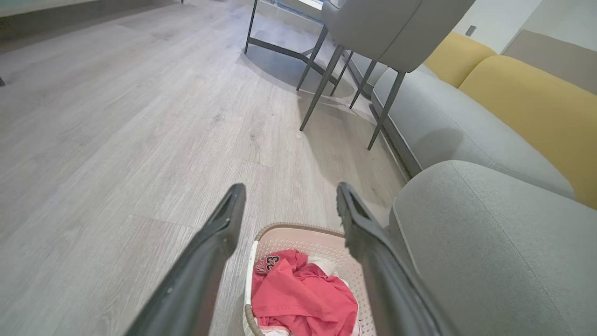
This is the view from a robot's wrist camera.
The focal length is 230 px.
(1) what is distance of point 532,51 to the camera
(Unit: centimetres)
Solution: 160.7 cm
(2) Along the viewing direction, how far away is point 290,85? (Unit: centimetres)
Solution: 149.6 cm
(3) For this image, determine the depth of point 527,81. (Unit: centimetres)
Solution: 129.9 cm
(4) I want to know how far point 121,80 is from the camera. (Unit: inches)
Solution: 37.1 in
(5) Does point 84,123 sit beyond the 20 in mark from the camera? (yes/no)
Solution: yes
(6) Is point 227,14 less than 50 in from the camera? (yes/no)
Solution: no
